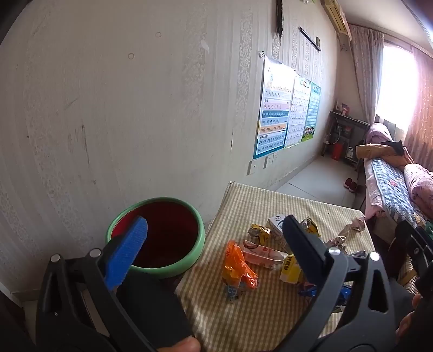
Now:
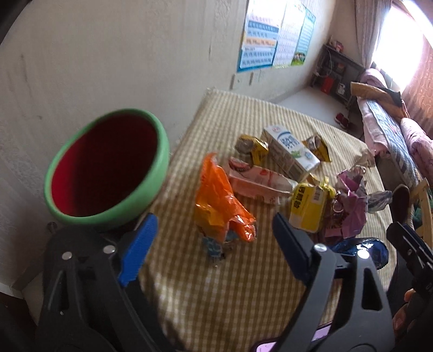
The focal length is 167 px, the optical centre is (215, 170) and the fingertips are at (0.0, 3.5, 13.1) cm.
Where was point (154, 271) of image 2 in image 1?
[193, 303]
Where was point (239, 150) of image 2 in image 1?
[251, 234]
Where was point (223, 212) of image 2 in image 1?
[238, 271]
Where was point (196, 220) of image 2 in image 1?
[222, 275]
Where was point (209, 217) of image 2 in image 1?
[230, 273]
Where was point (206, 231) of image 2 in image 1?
[227, 281]
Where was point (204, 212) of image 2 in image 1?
[228, 270]
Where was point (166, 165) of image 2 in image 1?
[203, 243]
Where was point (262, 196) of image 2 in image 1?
[264, 264]
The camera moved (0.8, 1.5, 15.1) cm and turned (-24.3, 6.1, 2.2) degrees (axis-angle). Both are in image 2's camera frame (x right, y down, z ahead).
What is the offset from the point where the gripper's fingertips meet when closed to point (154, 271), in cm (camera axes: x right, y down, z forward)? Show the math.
Match in image 1: (193, 303)
Lens distortion: too large to triangulate
Depth ≈ 15.2 cm
Right of the camera ≈ -6.8 cm
Down from the camera ≈ 11.3 cm
From the fingertips = (right, down, depth) - fingertips = (-6.8, 11.3, 15.2) - (0.0, 3.5, 13.1) = (-6.8, 7.8, 2.1) cm
If I closed now, would that point be between the fingertips? no
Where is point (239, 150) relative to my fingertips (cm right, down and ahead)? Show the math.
Match in image 1: (251, 234)
Lens distortion: small
Corrected for the turn = (251, 234) rotated by (24.3, -6.1, -2.2) degrees = (232, 159)
Shift in y = 159 - 150 = 9 px, too small to triangulate
Depth ≈ 26.9 cm
Right of the camera ≈ 4.0 cm
Down from the camera ≈ -3.3 cm
From the fingertips = (right, down, depth) - fingertips = (4.0, -3.3, 26.9) - (0.0, 3.5, 13.1) = (4.0, -6.8, 13.8) cm
If I closed now, would that point be between the fingertips? no
